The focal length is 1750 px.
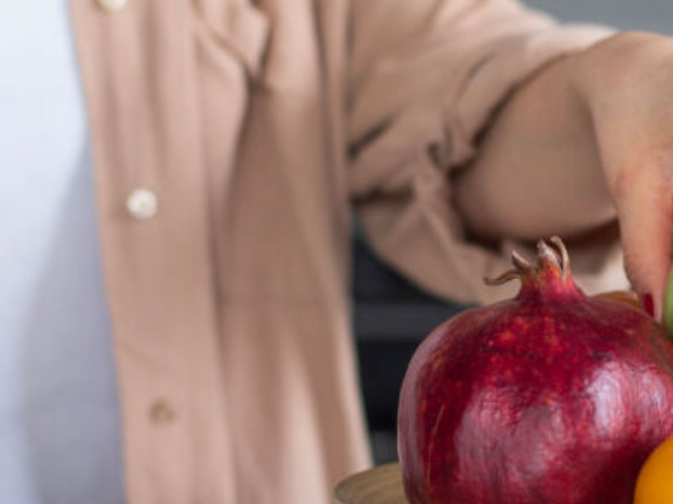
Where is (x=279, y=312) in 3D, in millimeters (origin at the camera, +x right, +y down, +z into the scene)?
(-42, 45, 1317)

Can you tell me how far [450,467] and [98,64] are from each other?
66cm

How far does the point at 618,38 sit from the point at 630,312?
0.27 metres

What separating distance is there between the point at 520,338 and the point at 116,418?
26.5 inches

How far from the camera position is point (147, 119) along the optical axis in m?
1.26

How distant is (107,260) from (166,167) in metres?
0.08

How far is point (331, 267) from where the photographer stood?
51.6 inches

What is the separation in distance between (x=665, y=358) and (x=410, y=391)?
10 cm

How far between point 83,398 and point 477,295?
300 millimetres

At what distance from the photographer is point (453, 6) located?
1259 millimetres

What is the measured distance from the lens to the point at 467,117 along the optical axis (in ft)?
3.71

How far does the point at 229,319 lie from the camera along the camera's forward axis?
1.32 m

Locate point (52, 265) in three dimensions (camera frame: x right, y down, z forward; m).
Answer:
(-0.20, 0.01, 1.27)

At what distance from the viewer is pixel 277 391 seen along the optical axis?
1321 millimetres

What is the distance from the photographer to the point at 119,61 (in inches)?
49.3

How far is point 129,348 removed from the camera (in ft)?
4.10

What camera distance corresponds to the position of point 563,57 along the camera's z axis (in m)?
1.03

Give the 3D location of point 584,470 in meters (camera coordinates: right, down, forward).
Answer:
(0.09, 0.08, 0.65)
